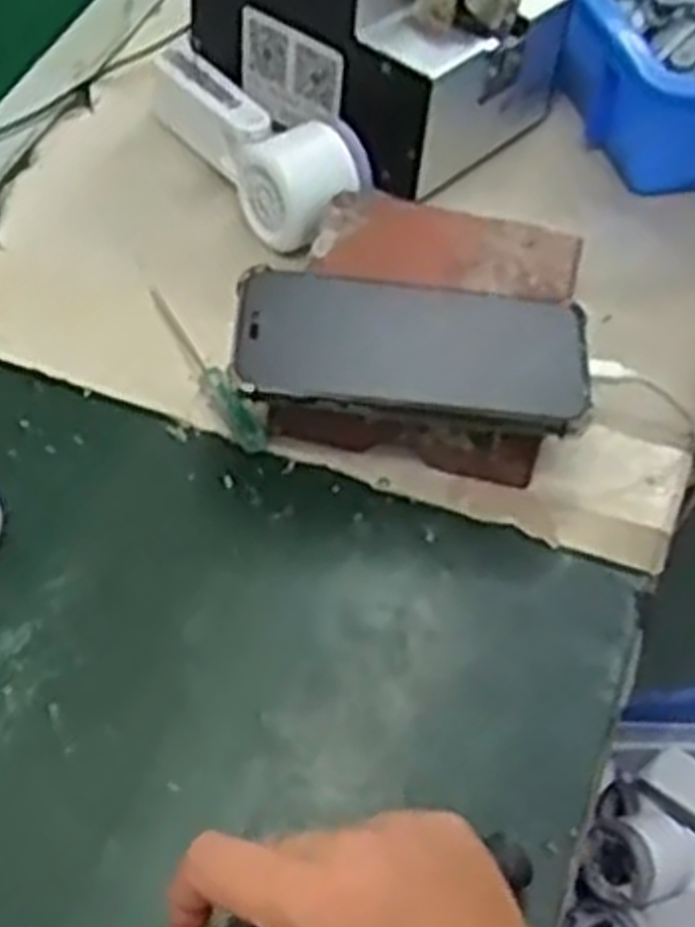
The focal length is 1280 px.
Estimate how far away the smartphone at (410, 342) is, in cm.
59.0
